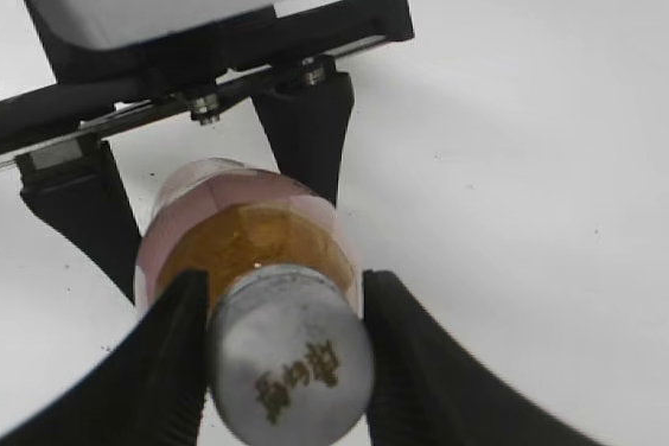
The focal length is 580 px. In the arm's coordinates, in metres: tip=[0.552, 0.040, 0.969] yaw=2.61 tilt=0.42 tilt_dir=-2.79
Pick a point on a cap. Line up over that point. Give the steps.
Cap: at (291, 375)
Spot straight below the gripper: (288, 318)
Error right in the picture ≈ -0.006 m
Error up in the picture ≈ -0.001 m
Picture right, in the arm's axes = (cos(yaw), sin(yaw)) = (cos(2.61), sin(2.61)) = (-0.862, 0.507)
Picture up, in the arm's axes = (-sin(yaw), cos(yaw)) = (-0.507, -0.862)
Move = error right × picture right + error up × picture up = -0.006 × (-0.862, 0.507) + (-0.001) × (-0.507, -0.862) = (0.006, -0.002) m
New position = tip + move = (0.552, 0.040) + (0.006, -0.002) = (0.558, 0.038) m
Length of the move = √(0.006² + (-0.002)²) = 0.006 m
Lined up to begin with (within 0.02 m)? 0.006 < 0.02, so yes
